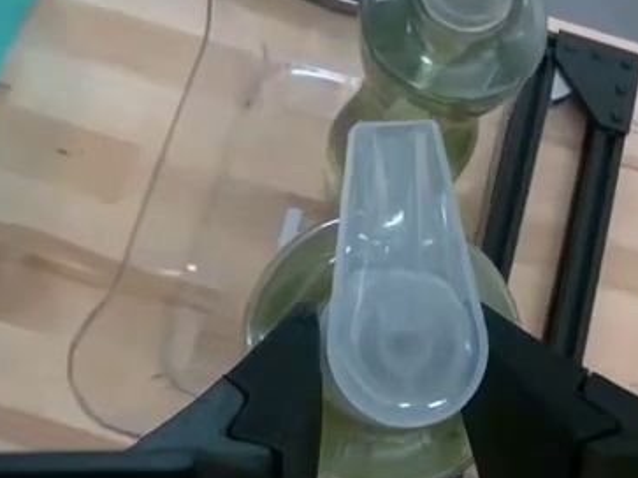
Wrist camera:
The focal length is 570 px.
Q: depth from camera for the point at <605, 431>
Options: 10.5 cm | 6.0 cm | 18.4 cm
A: 6.0 cm
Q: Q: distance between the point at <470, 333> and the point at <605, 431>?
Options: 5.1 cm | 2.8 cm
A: 2.8 cm
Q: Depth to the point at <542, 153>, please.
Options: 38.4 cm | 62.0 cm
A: 38.4 cm
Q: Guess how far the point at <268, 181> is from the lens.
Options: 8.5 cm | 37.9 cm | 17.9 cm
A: 37.9 cm
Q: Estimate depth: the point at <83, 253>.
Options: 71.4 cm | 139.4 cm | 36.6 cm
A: 36.6 cm
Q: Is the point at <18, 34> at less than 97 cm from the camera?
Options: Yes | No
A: Yes
